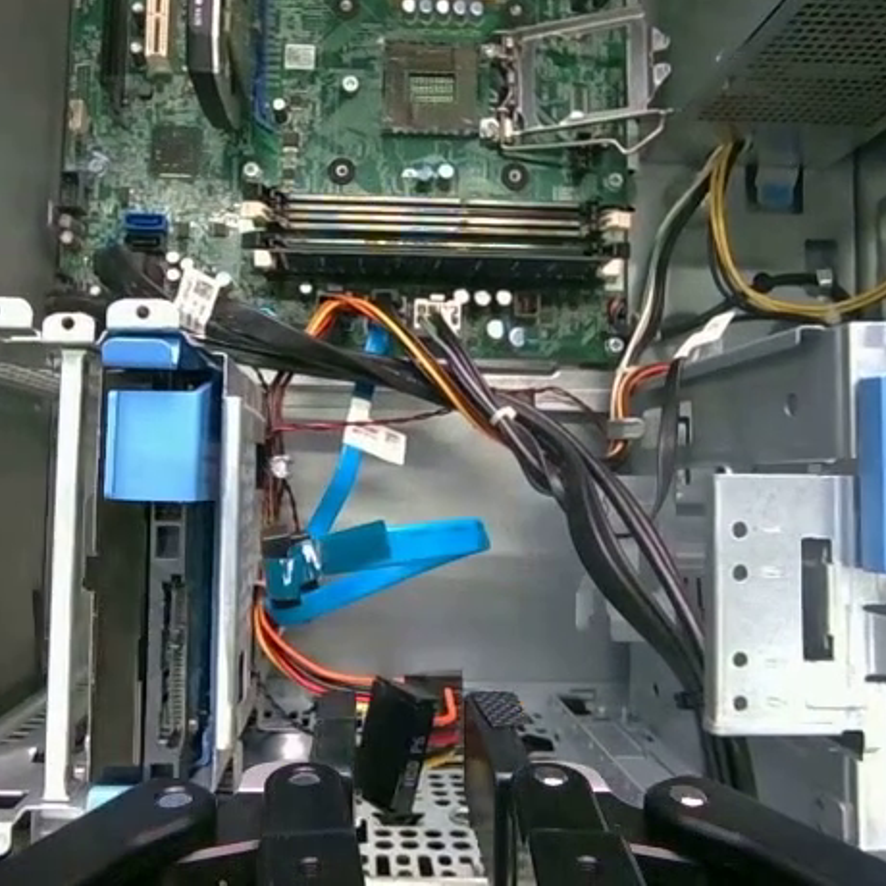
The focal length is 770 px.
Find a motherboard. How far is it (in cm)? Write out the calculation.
Position in the image: (401, 133)
Edge pixels: (65, 139), (629, 165)
Apparent size = sqrt((629 - 65)**2 + (165 - 139)**2) = 565 px
Physical size ~ 24.3 cm
Depth = focal length * physical size / apparent size = 770 * 24.3 / 565 = 33.1 cm
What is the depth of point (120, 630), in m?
0.18
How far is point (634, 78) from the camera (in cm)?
31.2
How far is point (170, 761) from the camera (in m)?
0.18
